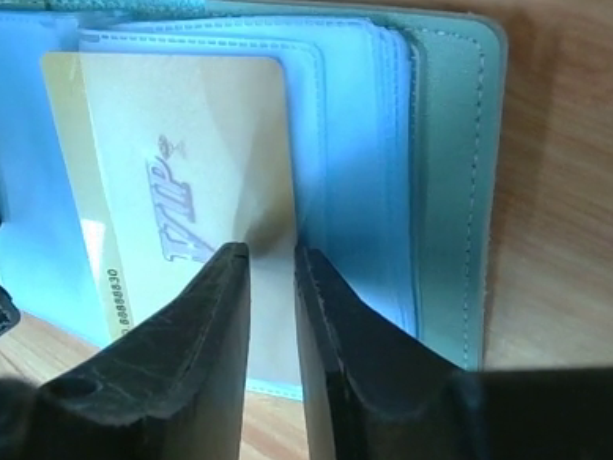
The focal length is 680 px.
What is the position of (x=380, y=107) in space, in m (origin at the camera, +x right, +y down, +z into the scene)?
(0.013, -0.022, 0.122)

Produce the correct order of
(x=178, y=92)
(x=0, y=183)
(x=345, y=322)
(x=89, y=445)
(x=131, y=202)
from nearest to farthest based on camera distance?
(x=89, y=445) < (x=345, y=322) < (x=178, y=92) < (x=131, y=202) < (x=0, y=183)

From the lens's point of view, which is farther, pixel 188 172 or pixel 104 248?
pixel 104 248

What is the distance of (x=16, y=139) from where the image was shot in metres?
0.169

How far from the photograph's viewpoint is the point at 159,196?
15.3 centimetres

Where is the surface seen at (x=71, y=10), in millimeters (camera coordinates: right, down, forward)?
(-53, -50, 148)

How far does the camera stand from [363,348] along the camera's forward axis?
88 mm

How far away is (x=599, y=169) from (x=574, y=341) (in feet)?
0.125

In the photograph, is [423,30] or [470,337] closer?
[423,30]

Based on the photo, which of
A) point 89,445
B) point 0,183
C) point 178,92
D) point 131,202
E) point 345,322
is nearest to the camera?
point 89,445

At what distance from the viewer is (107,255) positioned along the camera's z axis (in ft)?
0.562

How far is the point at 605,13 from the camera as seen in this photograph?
107 mm

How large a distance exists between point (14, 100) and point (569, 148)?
127mm

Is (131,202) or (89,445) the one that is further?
(131,202)

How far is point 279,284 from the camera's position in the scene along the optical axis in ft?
0.507

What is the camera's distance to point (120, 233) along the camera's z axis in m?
0.165

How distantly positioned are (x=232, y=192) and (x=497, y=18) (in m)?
0.064

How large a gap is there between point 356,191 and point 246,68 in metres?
0.032

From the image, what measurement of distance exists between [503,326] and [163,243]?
0.079 m

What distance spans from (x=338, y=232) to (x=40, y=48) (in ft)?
0.263

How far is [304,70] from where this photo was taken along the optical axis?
0.124 meters

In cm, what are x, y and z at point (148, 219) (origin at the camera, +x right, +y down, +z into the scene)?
(-3.7, -0.3, 15.8)

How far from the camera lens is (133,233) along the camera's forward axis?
0.534ft
